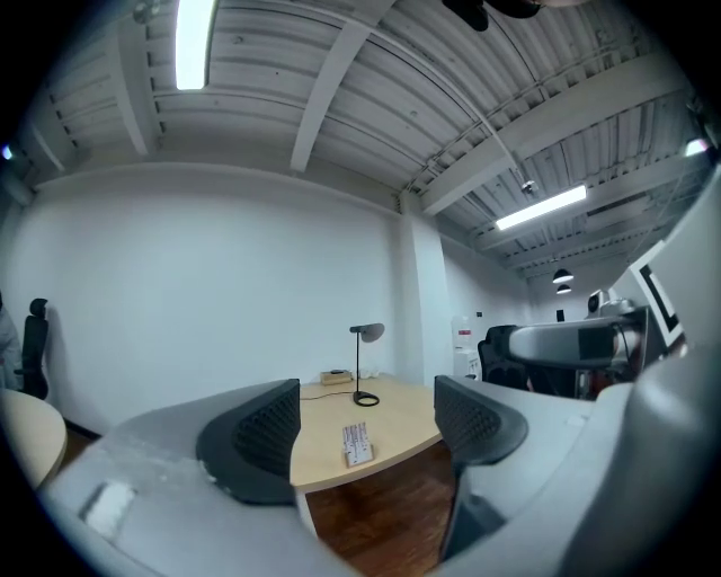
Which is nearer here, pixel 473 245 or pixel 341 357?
pixel 341 357

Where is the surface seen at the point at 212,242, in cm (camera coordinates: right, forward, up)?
(-123.4, 107.1, 40.3)

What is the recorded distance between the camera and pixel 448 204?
1814 mm

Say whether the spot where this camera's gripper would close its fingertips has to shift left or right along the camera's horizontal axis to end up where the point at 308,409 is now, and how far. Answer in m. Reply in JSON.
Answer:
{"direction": "left", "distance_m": 0.316}

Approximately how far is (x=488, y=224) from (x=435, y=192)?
1585 millimetres

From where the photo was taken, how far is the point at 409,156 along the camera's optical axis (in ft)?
5.047

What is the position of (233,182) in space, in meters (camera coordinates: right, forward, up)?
(-1.247, 1.204, 1.051)

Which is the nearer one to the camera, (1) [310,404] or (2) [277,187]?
(1) [310,404]

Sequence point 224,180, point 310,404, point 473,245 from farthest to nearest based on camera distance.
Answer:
point 473,245 → point 224,180 → point 310,404

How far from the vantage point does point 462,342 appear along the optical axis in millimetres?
1965

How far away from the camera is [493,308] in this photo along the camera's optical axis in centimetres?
306.0

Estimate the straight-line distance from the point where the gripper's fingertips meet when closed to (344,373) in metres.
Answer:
1.343

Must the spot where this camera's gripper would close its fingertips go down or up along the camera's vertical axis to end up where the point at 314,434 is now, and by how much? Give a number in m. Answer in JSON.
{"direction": "down", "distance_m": 0.525}

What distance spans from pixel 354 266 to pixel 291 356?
0.996m

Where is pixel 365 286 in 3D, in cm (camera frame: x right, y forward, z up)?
(0.0, 168.0, 5.9)

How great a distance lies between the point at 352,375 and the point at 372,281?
0.924 meters

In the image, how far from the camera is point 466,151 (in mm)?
1370

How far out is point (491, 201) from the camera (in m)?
2.062

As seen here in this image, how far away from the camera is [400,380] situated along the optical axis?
1.309 metres

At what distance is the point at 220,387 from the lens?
36.55 inches

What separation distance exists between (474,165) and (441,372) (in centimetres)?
219.1

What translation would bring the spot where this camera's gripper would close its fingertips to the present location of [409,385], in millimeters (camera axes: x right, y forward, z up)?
(316, 1040, -637)

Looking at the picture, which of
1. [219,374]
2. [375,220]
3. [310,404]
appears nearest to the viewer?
[310,404]

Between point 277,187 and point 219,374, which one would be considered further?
point 277,187

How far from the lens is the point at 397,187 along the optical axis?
2.033 m

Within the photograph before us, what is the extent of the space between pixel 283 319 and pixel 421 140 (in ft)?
7.051

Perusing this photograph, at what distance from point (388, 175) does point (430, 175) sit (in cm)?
53.0
